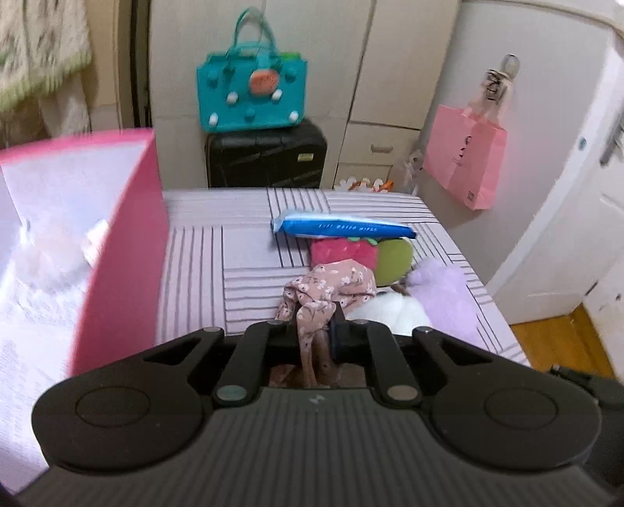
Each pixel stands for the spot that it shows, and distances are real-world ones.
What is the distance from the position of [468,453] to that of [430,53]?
3.922 feet

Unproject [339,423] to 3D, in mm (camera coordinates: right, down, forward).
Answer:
(5, 37, 50)

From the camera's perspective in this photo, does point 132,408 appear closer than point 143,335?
Yes

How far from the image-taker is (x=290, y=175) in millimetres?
858

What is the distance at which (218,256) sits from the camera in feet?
0.873

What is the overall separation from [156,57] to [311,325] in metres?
0.945

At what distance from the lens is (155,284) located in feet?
0.685

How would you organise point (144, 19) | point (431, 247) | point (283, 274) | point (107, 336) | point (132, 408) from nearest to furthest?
point (132, 408)
point (107, 336)
point (283, 274)
point (431, 247)
point (144, 19)

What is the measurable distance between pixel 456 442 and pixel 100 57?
1.210 m

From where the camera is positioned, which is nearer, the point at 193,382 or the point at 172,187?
the point at 193,382

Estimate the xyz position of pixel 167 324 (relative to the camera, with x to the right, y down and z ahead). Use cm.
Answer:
(-11.8, 6.6, 20.4)

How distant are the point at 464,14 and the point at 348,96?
61.6 centimetres

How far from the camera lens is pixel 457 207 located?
94.3 cm

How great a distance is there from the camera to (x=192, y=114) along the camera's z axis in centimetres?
84.4

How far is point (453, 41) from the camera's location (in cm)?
85.6

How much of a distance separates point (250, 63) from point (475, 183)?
71.3cm

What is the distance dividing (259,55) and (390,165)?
2.494 feet

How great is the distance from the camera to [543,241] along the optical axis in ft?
2.267

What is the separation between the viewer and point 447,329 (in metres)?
0.210

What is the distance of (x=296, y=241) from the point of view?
301 mm

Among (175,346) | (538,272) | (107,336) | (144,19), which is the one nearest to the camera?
(175,346)

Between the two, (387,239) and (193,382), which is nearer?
(193,382)

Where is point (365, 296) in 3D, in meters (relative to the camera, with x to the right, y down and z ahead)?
(0.027, 0.030, 0.154)
